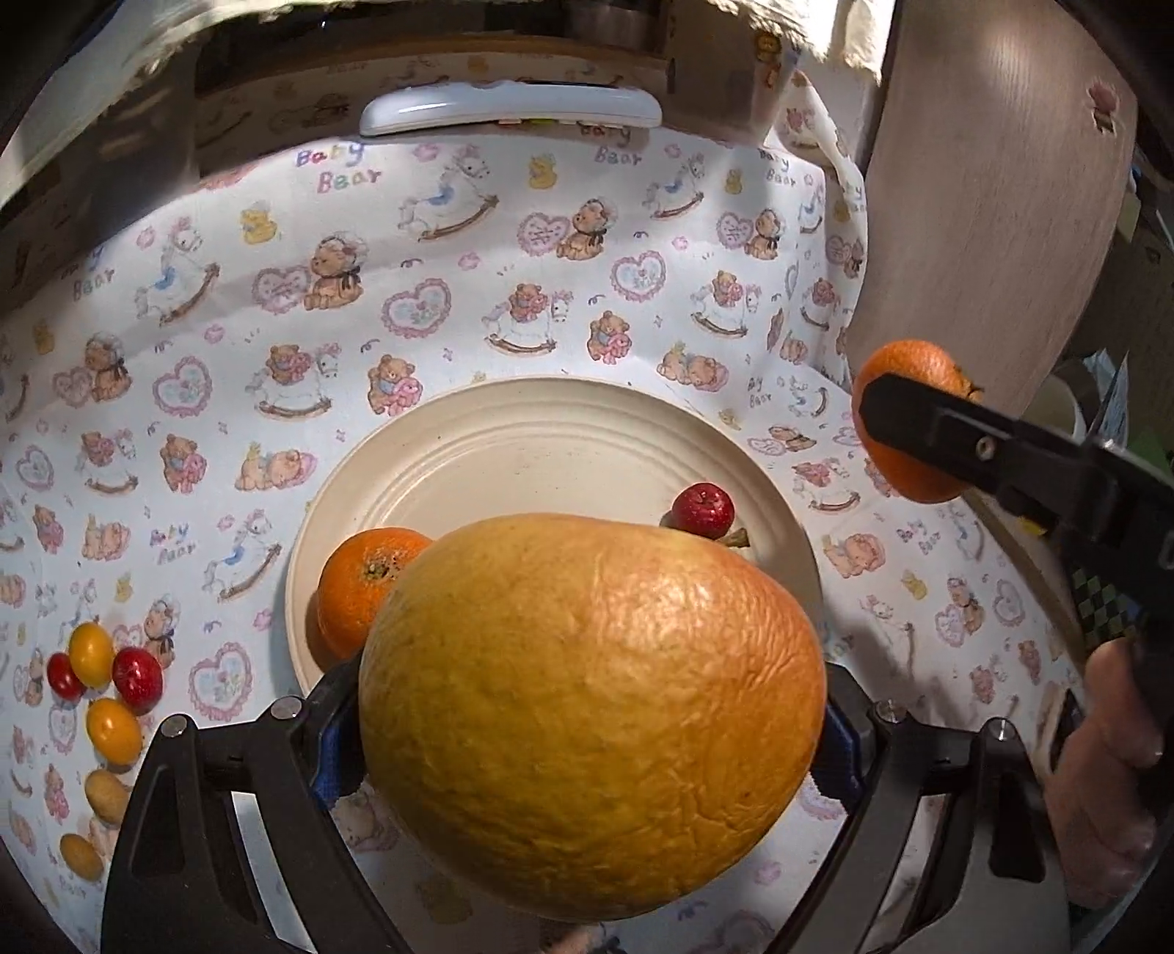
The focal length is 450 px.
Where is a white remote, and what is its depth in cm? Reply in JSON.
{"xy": [511, 107], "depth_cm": 13.8}
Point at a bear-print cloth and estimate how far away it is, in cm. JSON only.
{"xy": [367, 294], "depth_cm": 18.1}
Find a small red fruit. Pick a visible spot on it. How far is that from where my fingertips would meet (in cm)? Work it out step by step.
Where the fingertips would meet: at (584, 607), depth ≈ 13.1 cm
Small red fruit: at (703, 511), depth ≈ 17.5 cm
Ahead = object depth − fingertip depth = 17.5 − 13.1 = 4.4 cm
Right of the fingertips ≈ 4.7 cm
Down from the fingertips ≈ -2.6 cm
Distance = √(ahead² + right² + down²) = √(4.4² + 4.7² + (-2.6)²) = 6.9 cm
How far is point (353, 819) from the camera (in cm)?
10.4
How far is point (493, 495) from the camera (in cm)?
18.9
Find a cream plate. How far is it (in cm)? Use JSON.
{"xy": [544, 441], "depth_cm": 21.0}
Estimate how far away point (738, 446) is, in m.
0.192
